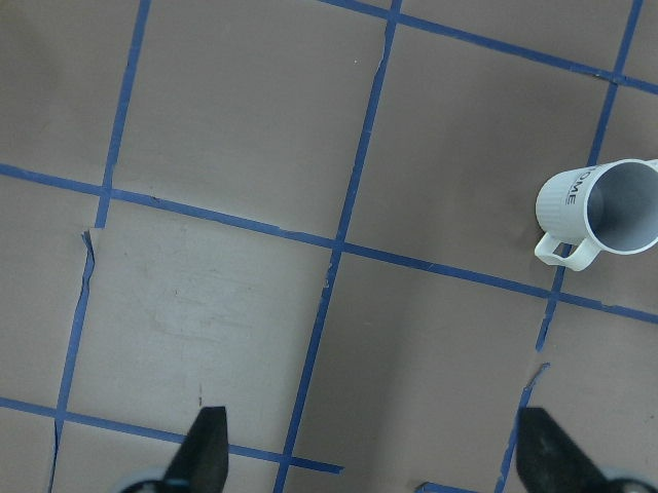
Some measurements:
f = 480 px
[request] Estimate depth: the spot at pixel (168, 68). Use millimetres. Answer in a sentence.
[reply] The camera is separated from the spot at pixel (168, 68) by 471 millimetres.
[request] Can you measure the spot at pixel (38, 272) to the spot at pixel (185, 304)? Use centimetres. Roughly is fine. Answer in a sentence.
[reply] The estimated distance from the spot at pixel (185, 304) to the spot at pixel (38, 272) is 15 centimetres.
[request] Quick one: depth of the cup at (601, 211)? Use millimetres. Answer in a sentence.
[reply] Seen from the camera, the cup at (601, 211) lies at a depth of 502 millimetres.
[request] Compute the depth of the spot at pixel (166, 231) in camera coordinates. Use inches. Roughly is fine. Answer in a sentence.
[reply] The distance between the lens and the spot at pixel (166, 231) is 19 inches.
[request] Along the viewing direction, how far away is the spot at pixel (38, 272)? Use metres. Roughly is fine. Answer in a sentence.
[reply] In this image, the depth of the spot at pixel (38, 272) is roughly 0.48 metres.
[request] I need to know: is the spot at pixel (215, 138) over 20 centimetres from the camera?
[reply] Yes.
